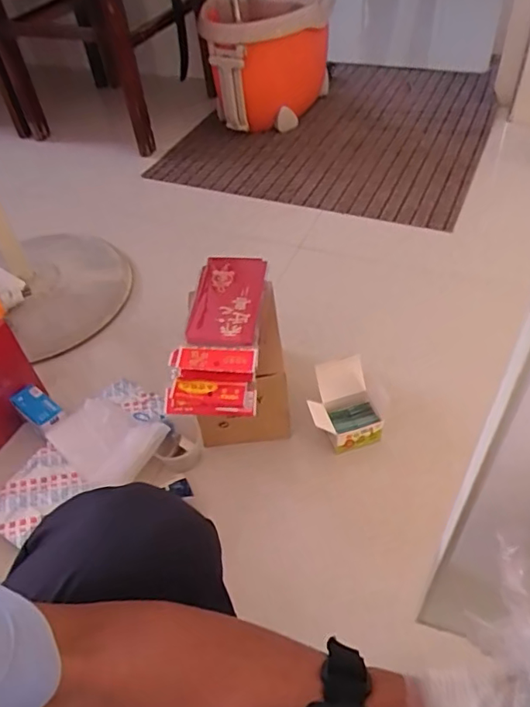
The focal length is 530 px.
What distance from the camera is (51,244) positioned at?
1151 millimetres

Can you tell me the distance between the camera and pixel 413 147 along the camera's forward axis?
1.30 metres

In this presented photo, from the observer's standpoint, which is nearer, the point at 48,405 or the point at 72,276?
the point at 48,405

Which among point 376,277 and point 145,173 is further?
point 145,173

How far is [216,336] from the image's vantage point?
0.69 m

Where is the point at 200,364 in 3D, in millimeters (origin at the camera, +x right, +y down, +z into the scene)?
(-82, 14, 675)

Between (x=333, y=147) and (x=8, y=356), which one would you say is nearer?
(x=8, y=356)

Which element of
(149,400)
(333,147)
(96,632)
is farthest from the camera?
(333,147)

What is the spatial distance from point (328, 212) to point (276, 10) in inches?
24.35

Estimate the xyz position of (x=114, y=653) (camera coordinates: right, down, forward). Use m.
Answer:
(-0.082, 0.164, 0.291)

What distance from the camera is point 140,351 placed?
4.570ft

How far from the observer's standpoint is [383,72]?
162.8cm

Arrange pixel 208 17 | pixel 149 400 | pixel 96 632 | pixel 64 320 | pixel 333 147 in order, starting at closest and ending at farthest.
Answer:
pixel 96 632
pixel 149 400
pixel 64 320
pixel 208 17
pixel 333 147

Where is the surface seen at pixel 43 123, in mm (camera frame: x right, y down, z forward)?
(-646, -668, 1548)

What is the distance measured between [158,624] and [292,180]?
1.14 meters

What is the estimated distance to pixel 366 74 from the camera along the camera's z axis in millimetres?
1631

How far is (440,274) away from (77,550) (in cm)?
90.9

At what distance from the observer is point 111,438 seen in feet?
2.53

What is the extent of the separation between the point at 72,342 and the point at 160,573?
0.75 metres

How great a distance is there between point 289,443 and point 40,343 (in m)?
0.57

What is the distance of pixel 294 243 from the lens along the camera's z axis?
1.16 metres

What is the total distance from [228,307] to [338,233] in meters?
0.51

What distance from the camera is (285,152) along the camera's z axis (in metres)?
1.33
